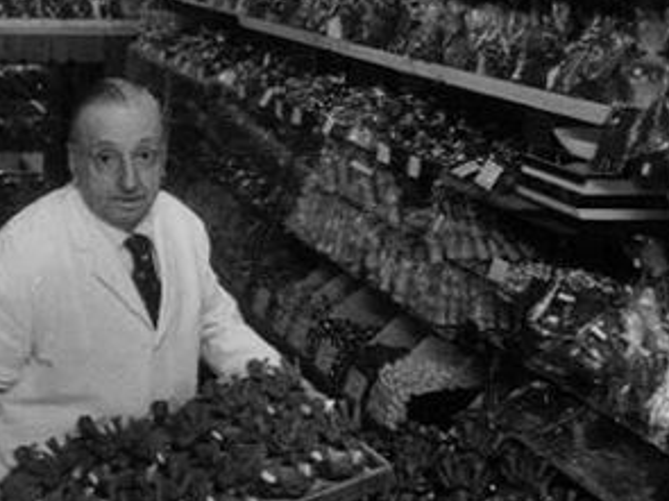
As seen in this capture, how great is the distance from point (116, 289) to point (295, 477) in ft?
1.32

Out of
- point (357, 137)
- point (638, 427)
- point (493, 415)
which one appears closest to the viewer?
point (638, 427)

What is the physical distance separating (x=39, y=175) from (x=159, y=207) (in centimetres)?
24

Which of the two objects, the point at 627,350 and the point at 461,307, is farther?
the point at 461,307

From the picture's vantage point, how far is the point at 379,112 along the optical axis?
468 centimetres

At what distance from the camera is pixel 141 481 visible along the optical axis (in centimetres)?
244

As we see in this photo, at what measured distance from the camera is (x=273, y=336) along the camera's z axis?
17.6 ft

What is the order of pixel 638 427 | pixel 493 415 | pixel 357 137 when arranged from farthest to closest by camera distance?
pixel 357 137
pixel 493 415
pixel 638 427

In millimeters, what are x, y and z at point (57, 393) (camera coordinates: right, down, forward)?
(-435, 225, 2642)

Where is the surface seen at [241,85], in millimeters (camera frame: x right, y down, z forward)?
(-314, -560, 5667)

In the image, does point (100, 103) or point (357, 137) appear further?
point (357, 137)

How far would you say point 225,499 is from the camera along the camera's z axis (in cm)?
243

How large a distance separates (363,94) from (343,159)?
222 millimetres

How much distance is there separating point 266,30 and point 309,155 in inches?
23.3

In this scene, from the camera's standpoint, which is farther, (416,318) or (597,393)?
(416,318)

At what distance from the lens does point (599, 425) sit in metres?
3.46

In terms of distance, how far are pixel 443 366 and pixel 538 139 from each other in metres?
0.71

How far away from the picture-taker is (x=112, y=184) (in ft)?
8.25

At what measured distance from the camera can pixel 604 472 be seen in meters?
3.29

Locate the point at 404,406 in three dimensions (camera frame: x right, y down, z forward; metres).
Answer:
(0.17, 0.39, 4.19)

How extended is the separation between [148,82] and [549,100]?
3253 mm

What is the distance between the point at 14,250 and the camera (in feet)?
8.33

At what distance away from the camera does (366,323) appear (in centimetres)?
494
